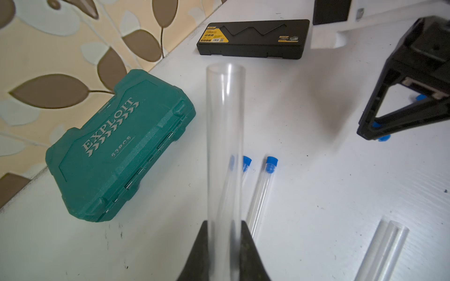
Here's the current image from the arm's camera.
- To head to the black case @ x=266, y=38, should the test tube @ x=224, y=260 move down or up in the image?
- up
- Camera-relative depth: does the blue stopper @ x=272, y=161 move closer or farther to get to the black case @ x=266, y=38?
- farther
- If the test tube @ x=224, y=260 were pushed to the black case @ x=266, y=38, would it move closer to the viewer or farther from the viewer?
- farther
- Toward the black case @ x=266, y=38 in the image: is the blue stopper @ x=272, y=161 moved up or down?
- up
